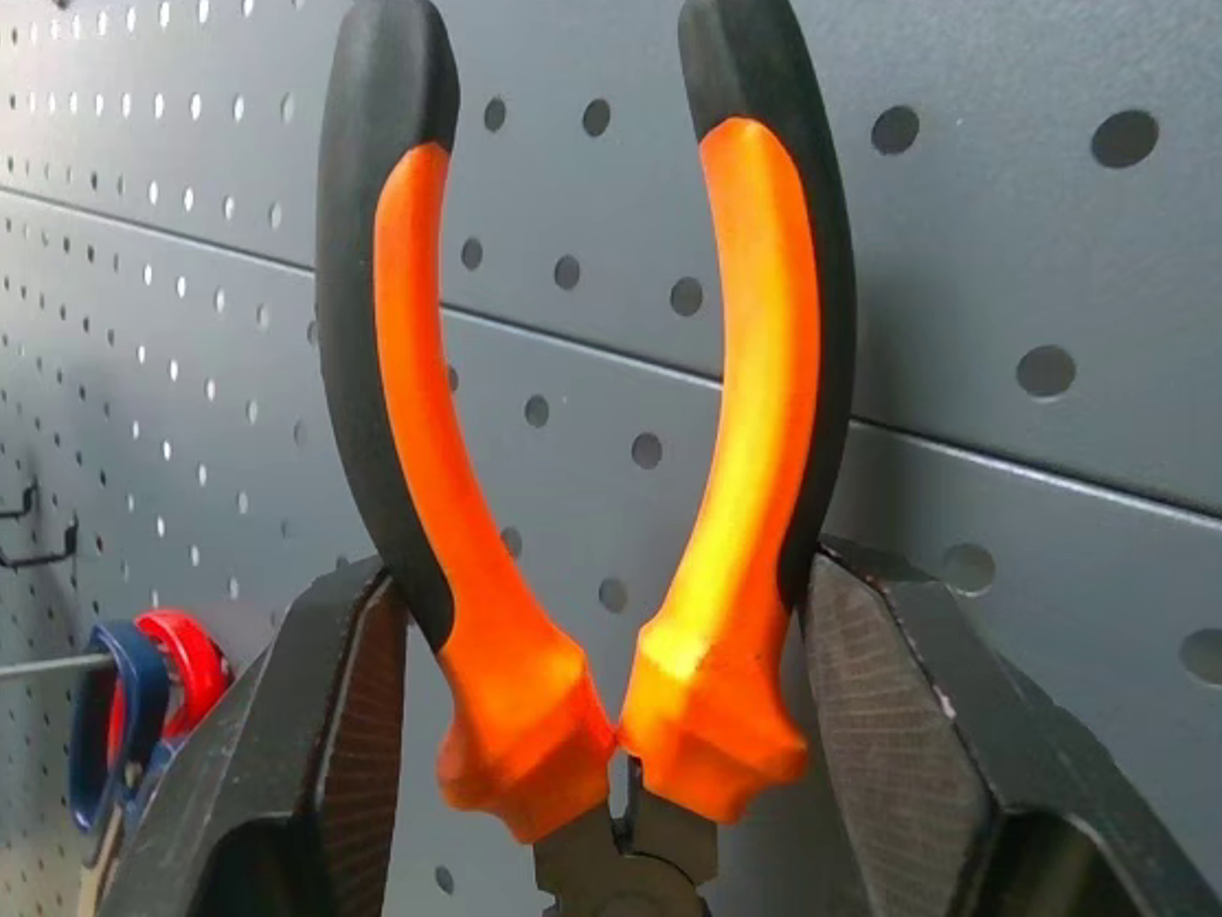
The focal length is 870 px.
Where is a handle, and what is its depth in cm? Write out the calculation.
Location: (527, 746)
Edge pixels: (342, 25), (533, 839)
Span in pixels = √((533 - 342)² + (839 - 25)²) = 836 px
Real span ≈ 8.3 cm
Distance = focal length · real span / span in pixels = 870 · 8.3 / 836 = 8.6 cm
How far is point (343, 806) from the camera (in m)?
0.068
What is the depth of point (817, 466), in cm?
9.2
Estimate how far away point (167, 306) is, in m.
0.243
